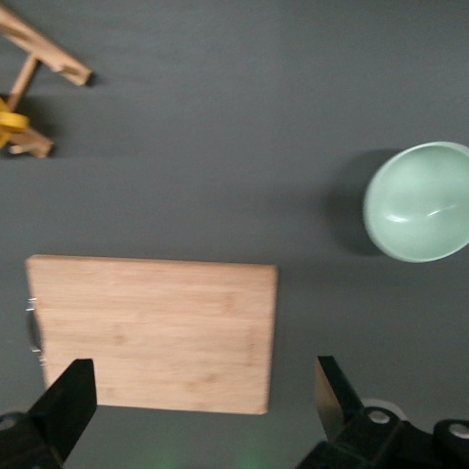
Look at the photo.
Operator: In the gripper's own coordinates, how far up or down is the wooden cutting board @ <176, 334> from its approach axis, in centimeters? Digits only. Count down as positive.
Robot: 10.3
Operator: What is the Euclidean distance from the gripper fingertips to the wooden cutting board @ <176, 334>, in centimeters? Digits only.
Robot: 37.7
